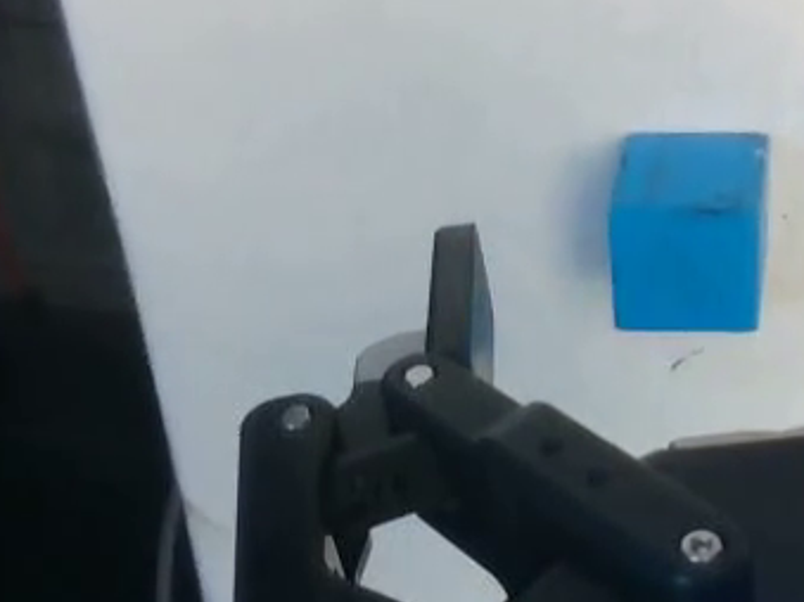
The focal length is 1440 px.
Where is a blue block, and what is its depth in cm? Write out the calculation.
Position in the image: (691, 190)
Opposite edges: (688, 133), (688, 330)
Size in pixels = 330 - 133 = 197 px
Real size: about 6.7 cm
Depth = focal length * real size / size in pixels = 1440 * 6.7 / 197 = 49.0 cm
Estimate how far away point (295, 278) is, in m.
0.568
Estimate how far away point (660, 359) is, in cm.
55.7
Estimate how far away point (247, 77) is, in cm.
51.7
